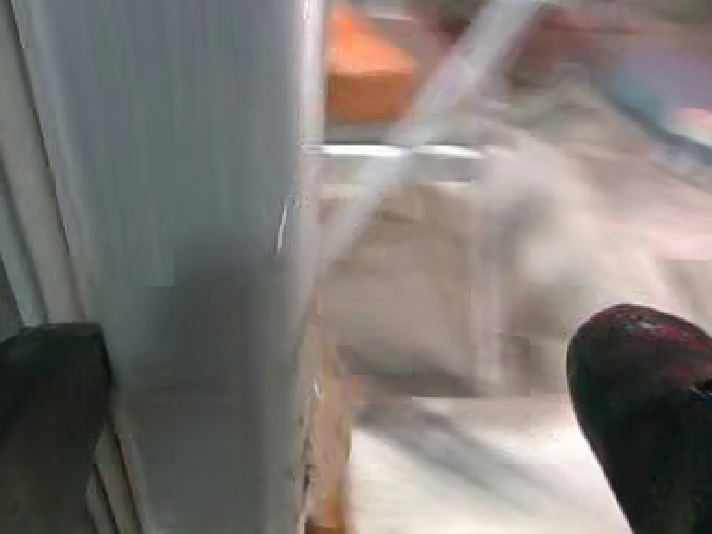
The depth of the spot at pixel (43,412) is 7.3 cm.
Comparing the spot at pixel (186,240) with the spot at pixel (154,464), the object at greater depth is the spot at pixel (154,464).
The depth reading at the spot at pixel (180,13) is 6.9 cm.
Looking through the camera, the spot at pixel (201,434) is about 10.7 cm away.
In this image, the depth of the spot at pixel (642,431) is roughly 8.4 cm.
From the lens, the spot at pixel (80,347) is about 8.6 cm away.
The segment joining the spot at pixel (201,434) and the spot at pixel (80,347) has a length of 2.8 cm.
